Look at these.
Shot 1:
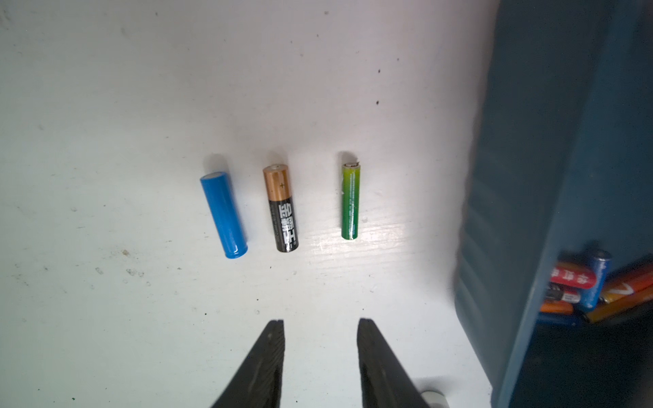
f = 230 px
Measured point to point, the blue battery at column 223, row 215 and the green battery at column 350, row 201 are 71 mm apart.
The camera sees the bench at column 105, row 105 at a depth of 119 mm.
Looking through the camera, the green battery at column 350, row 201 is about 128 mm away.
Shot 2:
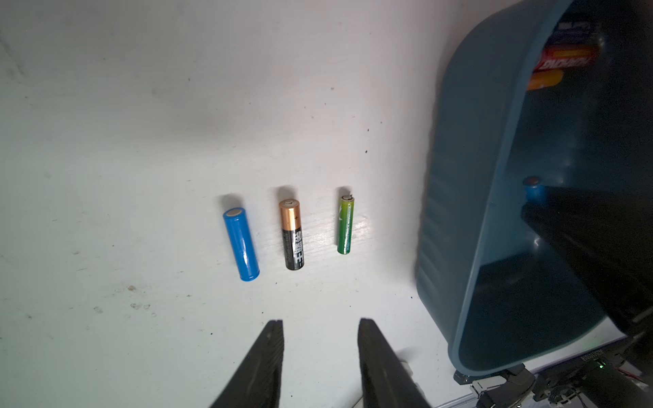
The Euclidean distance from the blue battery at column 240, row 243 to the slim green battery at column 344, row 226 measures 71 mm.
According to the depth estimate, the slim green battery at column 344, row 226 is 165 mm from the camera.
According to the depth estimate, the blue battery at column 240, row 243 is 147 mm from the camera.
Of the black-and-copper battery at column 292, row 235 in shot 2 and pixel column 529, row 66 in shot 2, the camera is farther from the black-and-copper battery at column 292, row 235 in shot 2.
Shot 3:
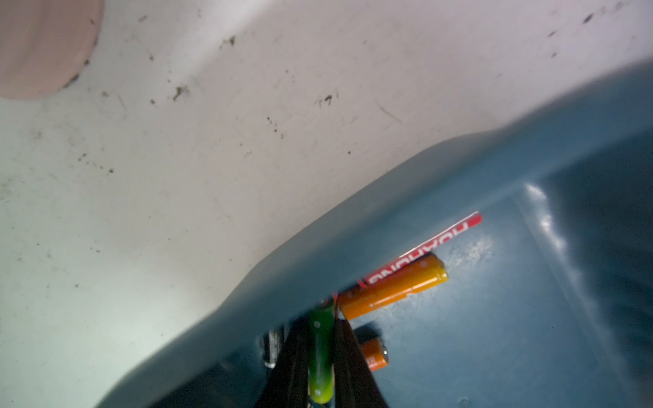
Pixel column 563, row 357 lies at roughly 101 mm from the camera.
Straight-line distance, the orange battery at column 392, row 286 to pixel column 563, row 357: 88 mm.
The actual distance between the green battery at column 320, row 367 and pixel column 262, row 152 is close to 80 mm.
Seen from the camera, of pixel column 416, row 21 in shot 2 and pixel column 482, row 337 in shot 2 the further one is pixel column 482, row 337 in shot 2.
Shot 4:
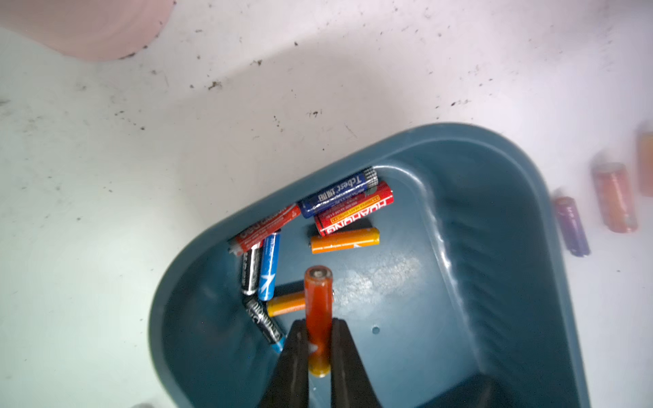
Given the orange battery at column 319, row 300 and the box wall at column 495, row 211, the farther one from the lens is the box wall.
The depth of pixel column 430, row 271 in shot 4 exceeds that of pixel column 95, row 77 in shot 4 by 42 mm.
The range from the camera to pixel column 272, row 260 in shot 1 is 154 mm.
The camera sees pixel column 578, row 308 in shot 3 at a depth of 95 mm.
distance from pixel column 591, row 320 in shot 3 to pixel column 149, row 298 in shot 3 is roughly 200 mm
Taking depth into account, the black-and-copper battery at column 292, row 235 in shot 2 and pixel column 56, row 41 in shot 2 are 143 mm apart.
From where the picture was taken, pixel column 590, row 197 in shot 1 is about 133 mm away.
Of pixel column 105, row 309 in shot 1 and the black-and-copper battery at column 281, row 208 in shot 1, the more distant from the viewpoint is pixel column 105, row 309 in shot 1.
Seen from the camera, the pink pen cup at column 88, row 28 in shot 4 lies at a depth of 114 mm.
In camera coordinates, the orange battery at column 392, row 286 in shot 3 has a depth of 86 mm.
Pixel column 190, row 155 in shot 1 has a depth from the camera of 128 mm.
